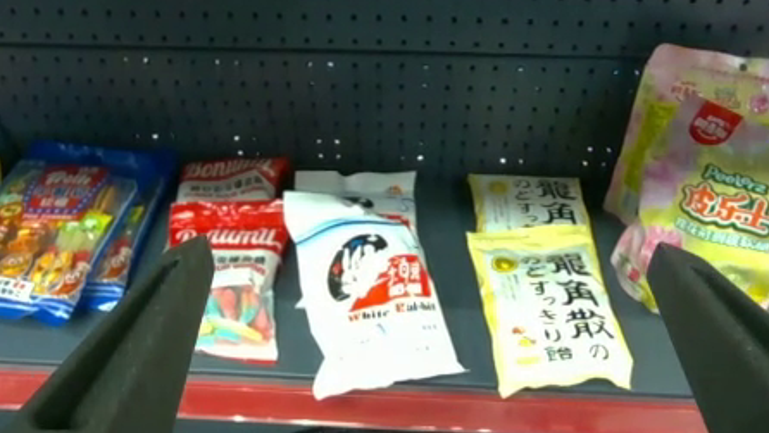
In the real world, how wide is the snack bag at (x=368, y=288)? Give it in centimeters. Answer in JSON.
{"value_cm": 10.8}
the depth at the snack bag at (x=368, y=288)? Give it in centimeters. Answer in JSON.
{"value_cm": 48.4}
